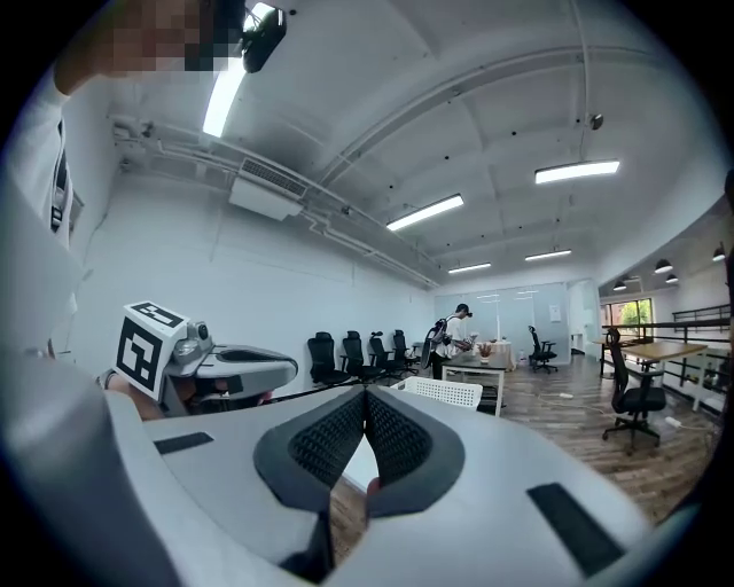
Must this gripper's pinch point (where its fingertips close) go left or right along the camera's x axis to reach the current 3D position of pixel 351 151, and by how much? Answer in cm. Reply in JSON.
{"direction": "left", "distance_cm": 19.1}

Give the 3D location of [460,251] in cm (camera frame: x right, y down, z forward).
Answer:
(274.7, -132.7, 472.9)

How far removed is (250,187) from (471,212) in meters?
4.01

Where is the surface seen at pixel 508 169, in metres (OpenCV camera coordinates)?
(2.243, -2.035, 1.936)

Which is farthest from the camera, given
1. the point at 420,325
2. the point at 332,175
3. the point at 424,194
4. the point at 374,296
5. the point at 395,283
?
the point at 420,325

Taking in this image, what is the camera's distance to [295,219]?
2801 millimetres

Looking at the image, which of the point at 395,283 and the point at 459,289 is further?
the point at 459,289

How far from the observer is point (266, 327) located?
2299 mm

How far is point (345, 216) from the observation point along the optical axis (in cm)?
289.8

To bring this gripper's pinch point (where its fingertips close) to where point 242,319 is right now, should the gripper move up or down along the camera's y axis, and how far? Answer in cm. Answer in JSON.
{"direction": "down", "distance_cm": 26.8}

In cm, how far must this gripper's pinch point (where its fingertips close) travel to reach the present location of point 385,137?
245.0

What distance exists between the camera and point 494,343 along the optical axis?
151.37 inches

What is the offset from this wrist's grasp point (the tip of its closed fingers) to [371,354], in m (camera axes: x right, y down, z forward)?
(0.062, 1.166, 3.372)

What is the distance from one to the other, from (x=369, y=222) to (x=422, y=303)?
10.455 feet

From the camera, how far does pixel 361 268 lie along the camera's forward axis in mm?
3806

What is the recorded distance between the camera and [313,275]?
2.96m

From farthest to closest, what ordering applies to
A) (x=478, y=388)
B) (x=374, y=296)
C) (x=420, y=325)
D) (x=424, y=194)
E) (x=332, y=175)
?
1. (x=420, y=325)
2. (x=374, y=296)
3. (x=424, y=194)
4. (x=332, y=175)
5. (x=478, y=388)

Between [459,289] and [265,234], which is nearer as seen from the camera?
[265,234]

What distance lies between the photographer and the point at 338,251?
3.40 m

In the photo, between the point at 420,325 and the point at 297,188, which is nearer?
the point at 297,188

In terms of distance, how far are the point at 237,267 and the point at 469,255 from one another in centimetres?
595.1

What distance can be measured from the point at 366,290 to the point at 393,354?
1703 millimetres

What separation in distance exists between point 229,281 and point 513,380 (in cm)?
548.6

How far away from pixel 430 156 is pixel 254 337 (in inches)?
142.82

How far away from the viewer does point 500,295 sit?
4458 millimetres

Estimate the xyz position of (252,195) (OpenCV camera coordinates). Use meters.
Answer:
(-1.487, -1.299, 1.804)

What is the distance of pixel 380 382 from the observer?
11.369ft
